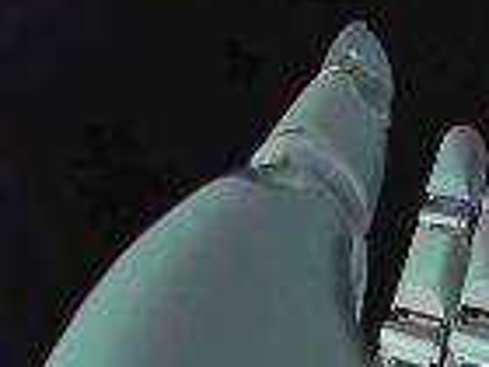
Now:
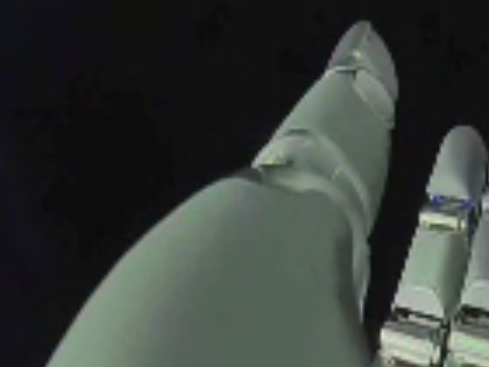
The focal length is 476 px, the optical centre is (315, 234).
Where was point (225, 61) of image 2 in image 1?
[245, 96]
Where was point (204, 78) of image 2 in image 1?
[224, 114]
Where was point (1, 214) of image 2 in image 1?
[26, 250]
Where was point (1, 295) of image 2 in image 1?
[26, 329]
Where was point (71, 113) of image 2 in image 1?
[93, 150]
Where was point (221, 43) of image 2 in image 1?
[241, 78]
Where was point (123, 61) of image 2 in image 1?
[144, 97]
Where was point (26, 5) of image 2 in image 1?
[46, 42]
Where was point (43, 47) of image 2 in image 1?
[64, 83]
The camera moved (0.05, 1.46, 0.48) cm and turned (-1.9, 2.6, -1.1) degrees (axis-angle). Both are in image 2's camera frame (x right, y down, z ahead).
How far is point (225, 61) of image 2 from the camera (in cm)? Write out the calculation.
Match in image 1: (245, 96)
Lens distortion: too large to triangulate
Depth by eye ≈ 68.8 cm
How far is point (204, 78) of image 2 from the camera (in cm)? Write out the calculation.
Match in image 1: (224, 114)
Lens distortion: too large to triangulate
Depth by eye ≈ 68.9 cm
